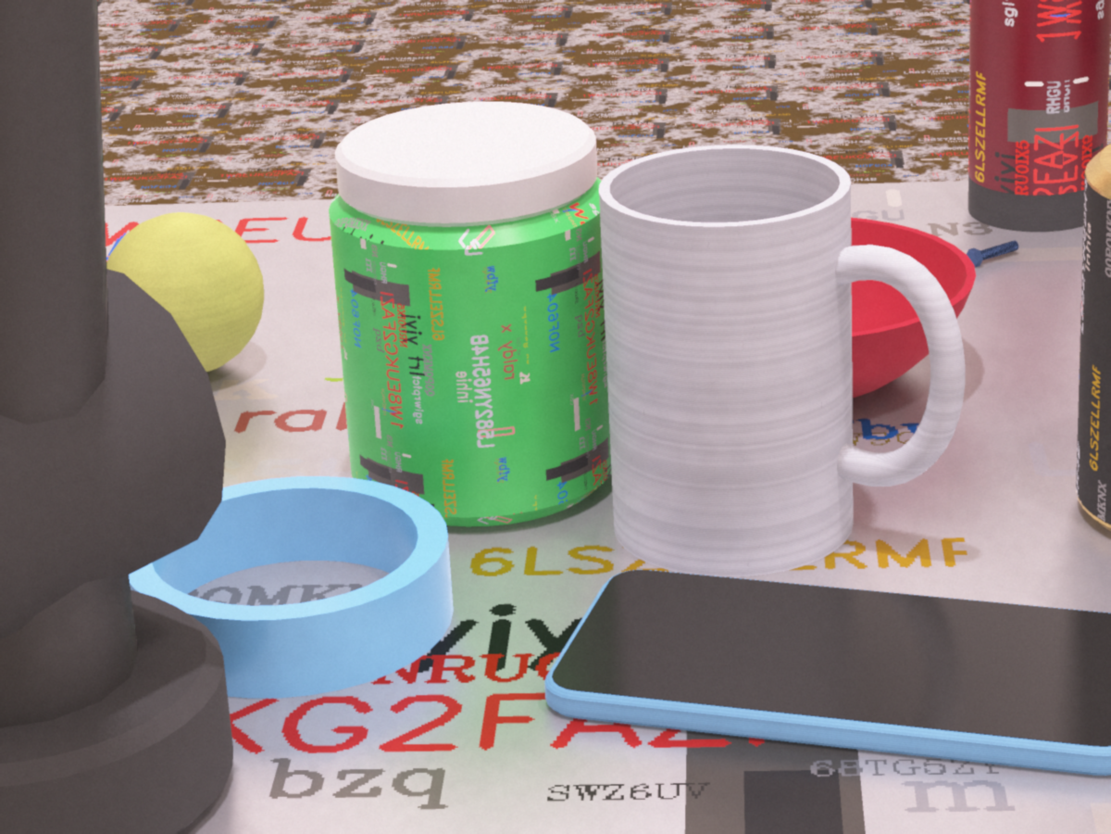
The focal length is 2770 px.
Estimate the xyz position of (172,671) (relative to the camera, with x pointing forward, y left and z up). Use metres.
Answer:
(0.701, 0.097, -0.064)

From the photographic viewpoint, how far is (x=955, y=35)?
433.6 cm

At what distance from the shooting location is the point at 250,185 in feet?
12.55

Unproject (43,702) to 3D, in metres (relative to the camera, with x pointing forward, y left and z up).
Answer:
(0.678, 0.125, -0.070)

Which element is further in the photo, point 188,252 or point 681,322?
point 188,252

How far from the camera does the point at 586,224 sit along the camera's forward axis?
2.709ft

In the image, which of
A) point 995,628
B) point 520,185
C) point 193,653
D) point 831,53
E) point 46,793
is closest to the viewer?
point 46,793

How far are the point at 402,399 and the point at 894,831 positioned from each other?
8.96 inches

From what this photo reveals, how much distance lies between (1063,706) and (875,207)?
16.43 inches

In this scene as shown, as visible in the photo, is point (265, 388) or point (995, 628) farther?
point (265, 388)

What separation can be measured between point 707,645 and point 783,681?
29mm

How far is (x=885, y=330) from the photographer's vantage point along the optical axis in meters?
0.88

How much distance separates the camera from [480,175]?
0.81 meters

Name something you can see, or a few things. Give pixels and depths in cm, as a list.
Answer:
- ball (196, 280): 94.2 cm
- bolt (991, 252): 103.7 cm

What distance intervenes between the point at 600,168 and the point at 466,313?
9.913ft

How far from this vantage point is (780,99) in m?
4.07

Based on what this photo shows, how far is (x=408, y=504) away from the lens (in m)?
0.81

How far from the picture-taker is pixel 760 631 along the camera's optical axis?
30.00 inches
